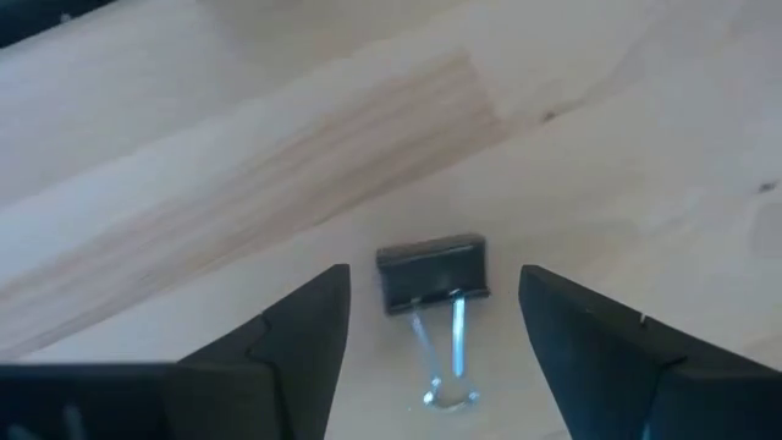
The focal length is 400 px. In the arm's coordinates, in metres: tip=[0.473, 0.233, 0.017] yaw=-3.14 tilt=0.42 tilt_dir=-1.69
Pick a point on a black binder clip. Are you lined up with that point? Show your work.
Black binder clip: pixel (433, 270)
Going straight down, the gripper lands at: (422, 281)
Gap right in the image ≈ 0.003 m
Gap up in the image ≈ 0.003 m
Image right, in the arm's axes = (cos(yaw), sin(yaw)) = (cos(-3.14), sin(-3.14)) = (-1.000, -0.002)
Image up, in the arm's axes = (-sin(yaw), cos(yaw)) = (0.002, -1.000)
Move = gap right × image right + gap up × image up = 0.003 × (-1.000, -0.002) + 0.003 × (0.002, -1.000) = (-0.003, -0.003) m
Goal = tip + move = (0.473, 0.233) + (-0.003, -0.003) = (0.470, 0.230) m
Distance to move = √((-0.003)² + (-0.003)²) = 0.004 m
Lined up (within 0.02 m)? 0.004 < 0.02, so yes
